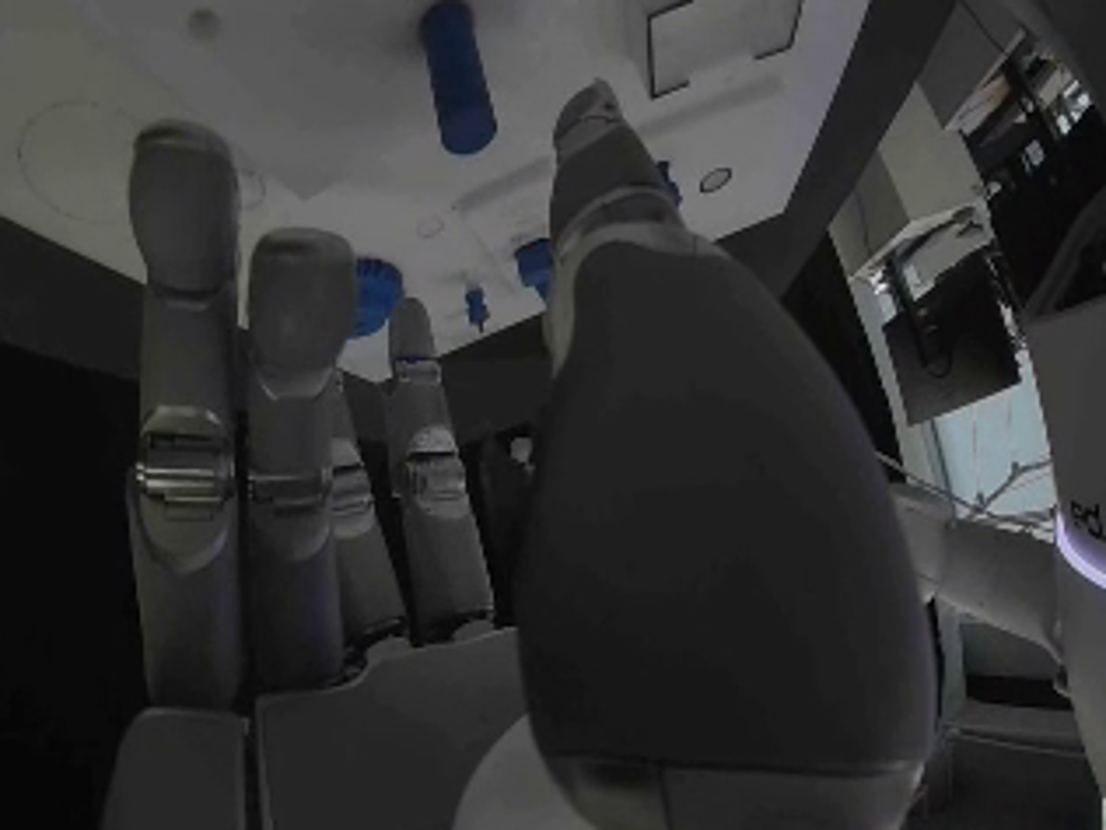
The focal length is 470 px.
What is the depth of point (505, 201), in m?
0.23
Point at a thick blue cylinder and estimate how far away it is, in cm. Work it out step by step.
Pixel: (446, 29)
Opposite edges: (442, 1), (472, 152)
Span in pixels = sqrt((472 - 442)^2 + (152 - 1)^2) = 154 px
Physical span ≈ 4.2 cm
Distance from the camera = focal length * physical span / span in pixels = 470 * 4.2 / 154 = 12.8 cm
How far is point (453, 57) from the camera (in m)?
0.12
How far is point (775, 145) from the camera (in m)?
0.25
